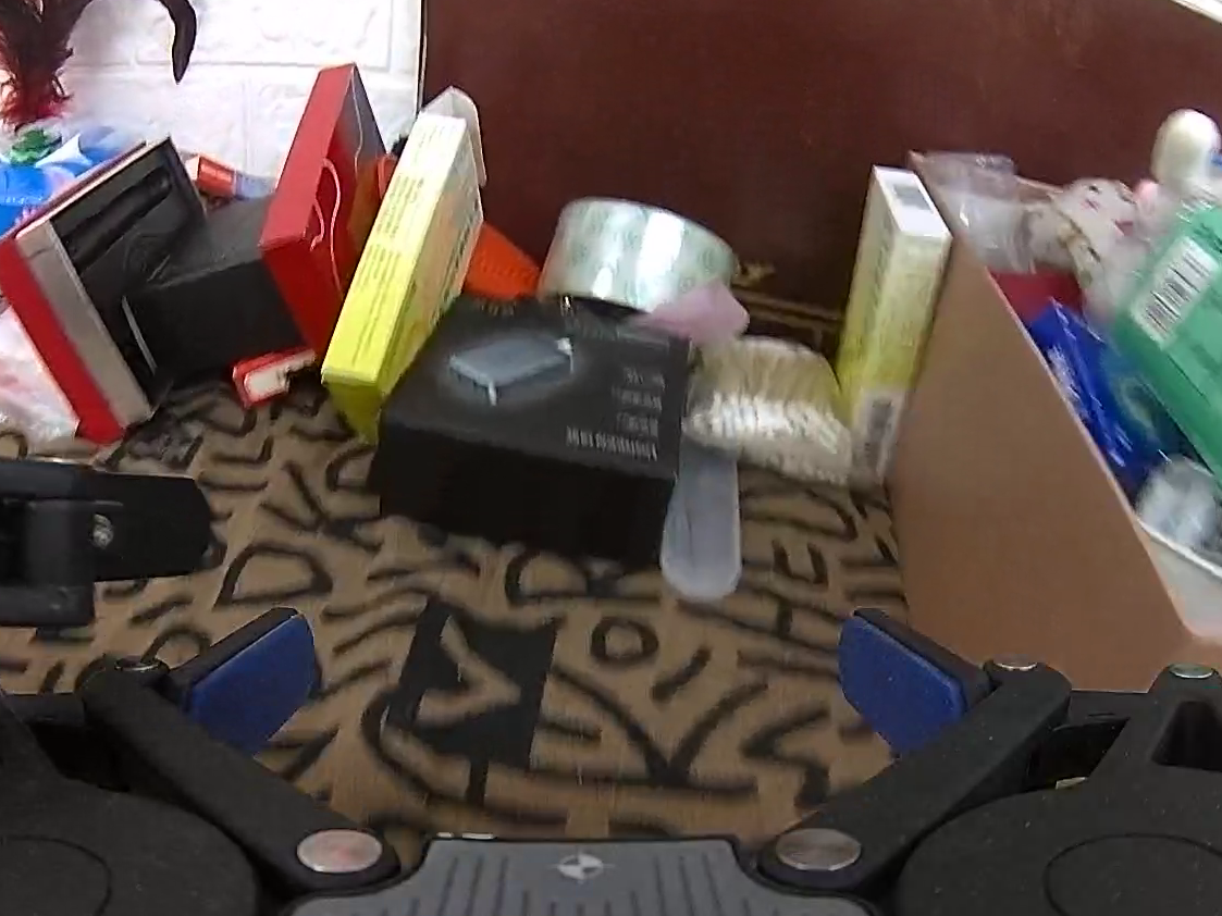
The black box seen at <537, 418> is approximately 99 mm in width.
Comparing how far the cardboard container seen at <1026, 556> and the black box seen at <537, 418> are from the camera, the farther is the black box.
As the crow flies, the cardboard container seen at <1026, 556> to the black box seen at <537, 418> is 162 mm.
